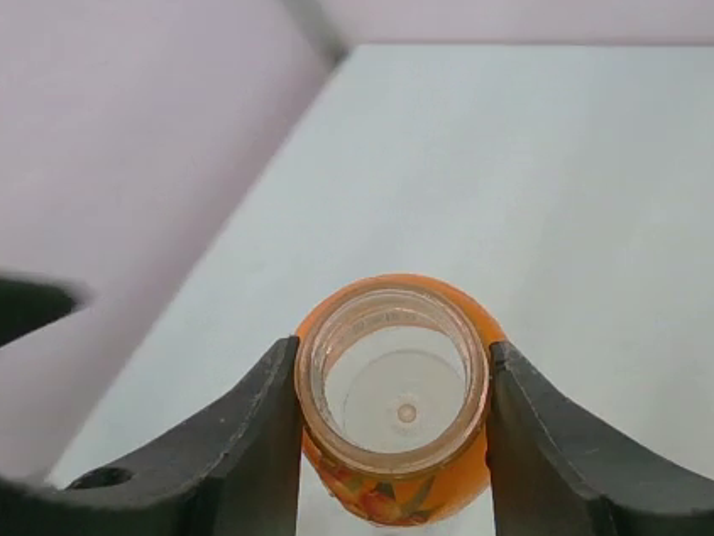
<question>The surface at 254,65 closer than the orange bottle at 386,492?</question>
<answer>no</answer>
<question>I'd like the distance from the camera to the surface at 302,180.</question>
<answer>83.2 centimeters</answer>
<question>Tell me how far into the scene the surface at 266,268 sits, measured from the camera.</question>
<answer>77.0 centimeters</answer>
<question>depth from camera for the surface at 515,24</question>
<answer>77.2 centimeters</answer>
